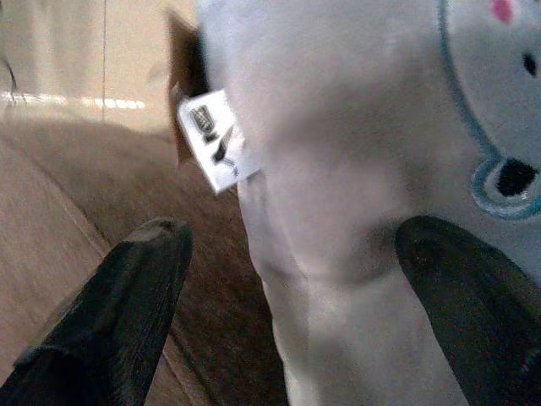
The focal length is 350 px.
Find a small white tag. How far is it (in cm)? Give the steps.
Position in the image: (207, 118)
Edge pixels: (197, 98), (237, 181)
Apparent size = √((237 - 197)² + (181 - 98)²) = 92 px
Physical size ≈ 3.1 cm
Depth = focal length · physical size / apparent size = 350 · 3.1 / 92 = 11.8 cm
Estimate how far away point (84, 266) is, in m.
0.179
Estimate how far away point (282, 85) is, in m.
0.097
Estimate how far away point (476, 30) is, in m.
0.088
